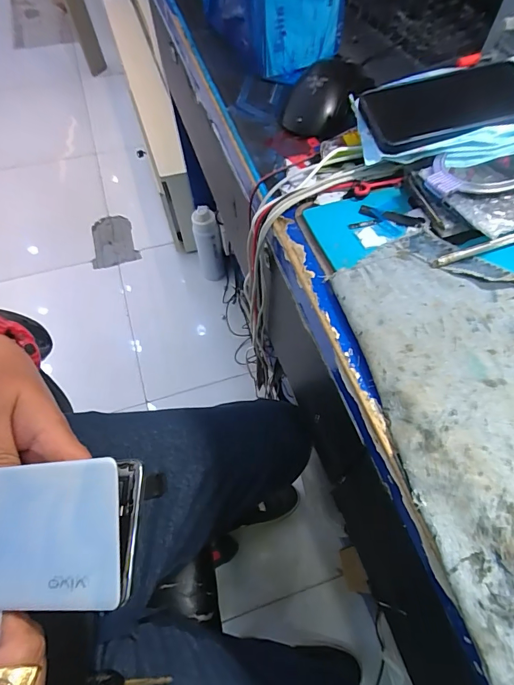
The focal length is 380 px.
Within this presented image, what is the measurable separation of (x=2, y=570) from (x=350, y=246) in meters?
0.34

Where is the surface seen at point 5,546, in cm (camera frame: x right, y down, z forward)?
(-13.6, 11.2, 20.8)

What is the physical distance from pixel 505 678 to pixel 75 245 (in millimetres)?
2232

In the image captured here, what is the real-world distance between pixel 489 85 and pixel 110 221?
1.48 m

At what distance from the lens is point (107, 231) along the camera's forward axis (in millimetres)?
1581

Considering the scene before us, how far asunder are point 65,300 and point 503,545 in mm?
1534

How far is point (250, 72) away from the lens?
1.732 ft

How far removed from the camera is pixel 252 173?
0.42m

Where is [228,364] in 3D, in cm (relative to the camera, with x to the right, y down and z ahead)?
(-8.6, 7.9, 124.8)

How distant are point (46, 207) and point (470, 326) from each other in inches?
83.56

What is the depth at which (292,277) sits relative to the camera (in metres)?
0.37

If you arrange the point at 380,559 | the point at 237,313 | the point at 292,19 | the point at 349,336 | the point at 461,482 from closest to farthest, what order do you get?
the point at 461,482 < the point at 349,336 < the point at 380,559 < the point at 292,19 < the point at 237,313

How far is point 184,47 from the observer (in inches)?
24.11

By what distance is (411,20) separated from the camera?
0.52m

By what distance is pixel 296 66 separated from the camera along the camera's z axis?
0.51m

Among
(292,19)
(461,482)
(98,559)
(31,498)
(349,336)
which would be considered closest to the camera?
(98,559)

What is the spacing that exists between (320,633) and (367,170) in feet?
3.04

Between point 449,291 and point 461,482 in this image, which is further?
point 449,291

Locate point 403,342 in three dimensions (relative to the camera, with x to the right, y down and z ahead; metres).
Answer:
(0.115, 0.002, 0.295)

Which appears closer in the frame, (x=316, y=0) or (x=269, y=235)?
(x=269, y=235)

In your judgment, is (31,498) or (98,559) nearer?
(98,559)

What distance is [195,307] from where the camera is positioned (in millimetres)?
1471

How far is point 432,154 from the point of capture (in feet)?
1.19
